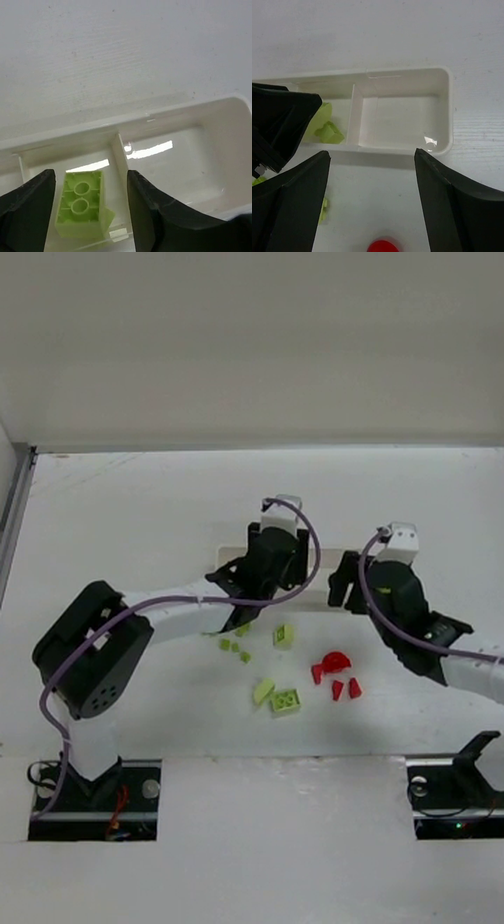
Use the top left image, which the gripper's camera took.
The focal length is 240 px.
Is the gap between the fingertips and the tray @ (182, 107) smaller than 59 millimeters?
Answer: nope
